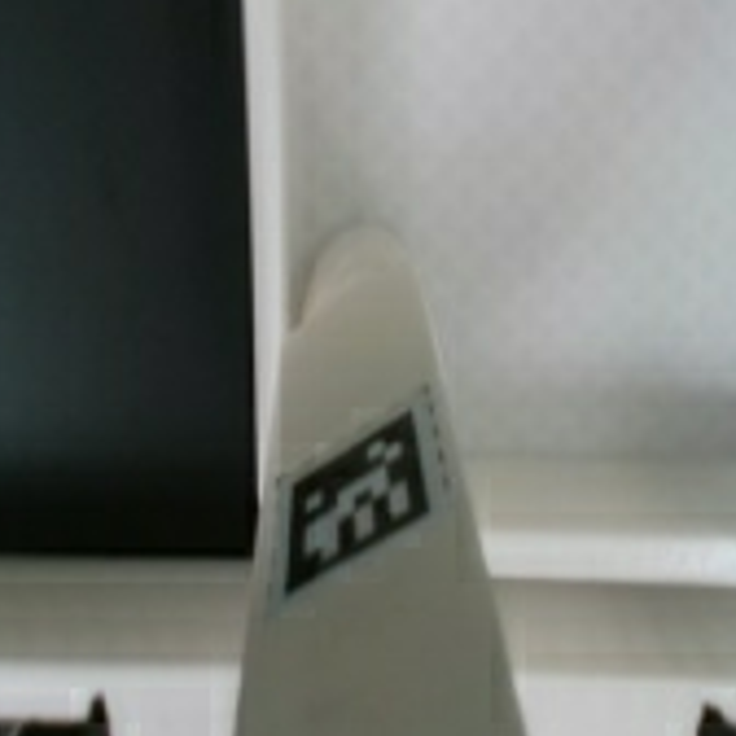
Pixel (x=216, y=230) lies at roughly 7 inches from the camera.
In this image, the depth of pixel (x=15, y=357) is roughly 7 inches.
The camera sees pixel (x=107, y=89) at a depth of 7 inches.
Seen from the camera, pixel (x=133, y=107) lies at a depth of 7 inches.
Pixel (x=733, y=265) appears at a camera distance of 7 inches.
Pixel (x=133, y=107) and pixel (x=221, y=711) are 3 inches apart.
From pixel (x=545, y=164) to pixel (x=733, y=265) it is 2 inches.
Pixel (x=221, y=711) is at a depth of 7 inches.
